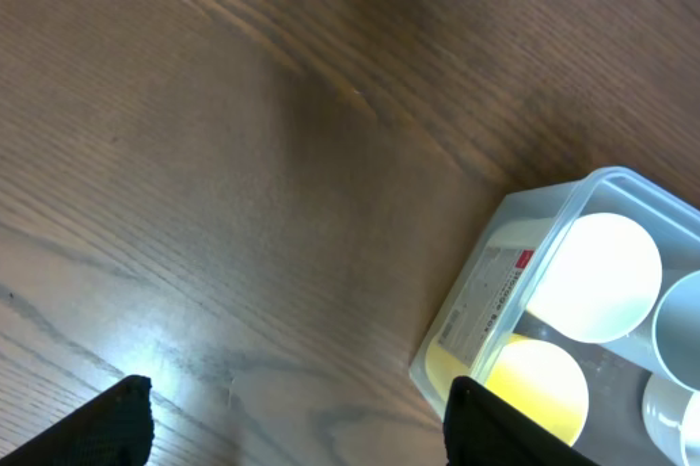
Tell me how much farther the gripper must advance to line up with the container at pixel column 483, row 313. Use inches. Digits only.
5.9
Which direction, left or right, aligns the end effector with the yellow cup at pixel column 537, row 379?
right
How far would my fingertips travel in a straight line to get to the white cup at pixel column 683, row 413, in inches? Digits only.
14.1
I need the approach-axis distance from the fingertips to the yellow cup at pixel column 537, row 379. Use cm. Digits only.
12.4
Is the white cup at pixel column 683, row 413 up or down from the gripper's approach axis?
down
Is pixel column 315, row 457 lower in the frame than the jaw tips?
yes
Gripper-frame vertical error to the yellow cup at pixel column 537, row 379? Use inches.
down: 4.4
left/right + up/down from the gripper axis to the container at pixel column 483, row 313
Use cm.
right: 11.7, then down: 8.3
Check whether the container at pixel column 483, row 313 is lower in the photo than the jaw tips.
no
